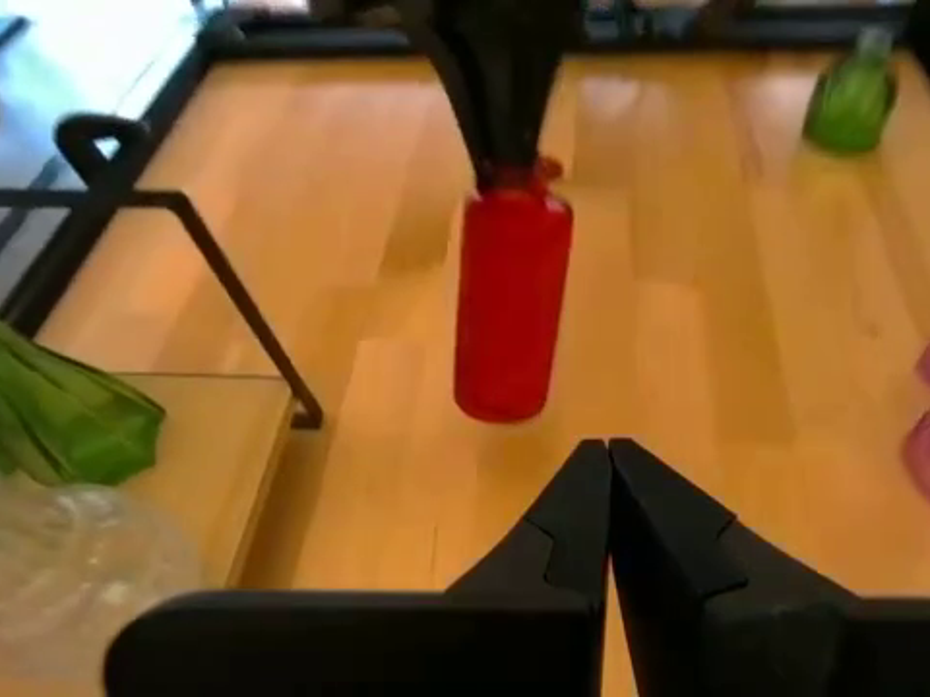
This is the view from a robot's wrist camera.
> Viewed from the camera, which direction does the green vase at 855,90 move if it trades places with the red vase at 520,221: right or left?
Left.
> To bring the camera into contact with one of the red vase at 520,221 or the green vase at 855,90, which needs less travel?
The red vase.
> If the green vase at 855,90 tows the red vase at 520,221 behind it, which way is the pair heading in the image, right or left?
Right.
